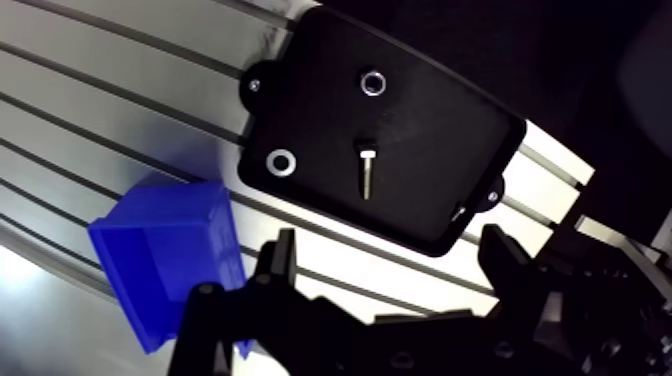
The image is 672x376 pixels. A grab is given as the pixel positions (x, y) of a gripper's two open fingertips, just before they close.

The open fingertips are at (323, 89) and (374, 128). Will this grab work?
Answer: No

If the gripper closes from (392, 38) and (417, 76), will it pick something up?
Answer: No

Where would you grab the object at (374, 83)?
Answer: [[349, 95], [394, 67]]

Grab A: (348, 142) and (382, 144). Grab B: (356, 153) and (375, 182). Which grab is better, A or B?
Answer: A

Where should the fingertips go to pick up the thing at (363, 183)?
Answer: [[347, 166], [384, 170]]

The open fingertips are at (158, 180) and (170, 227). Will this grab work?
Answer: Yes

